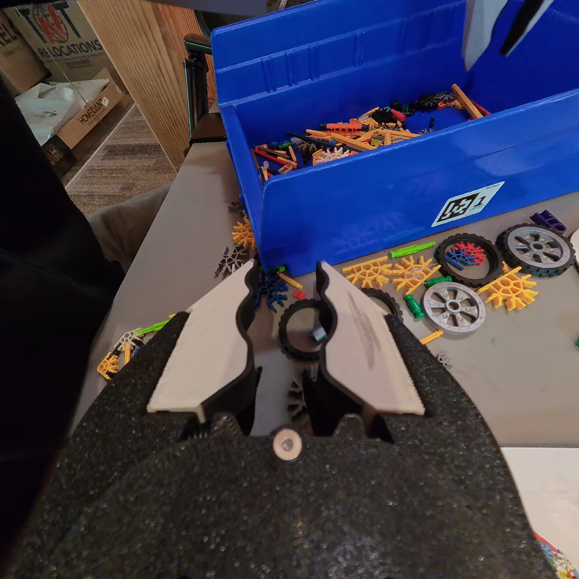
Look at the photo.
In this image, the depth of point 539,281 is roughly 0.174 m.
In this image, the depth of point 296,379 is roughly 0.163 m.
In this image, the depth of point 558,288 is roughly 0.170 m.
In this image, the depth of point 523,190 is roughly 0.180 m.
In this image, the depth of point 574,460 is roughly 0.122 m.
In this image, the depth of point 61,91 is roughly 1.730 m.
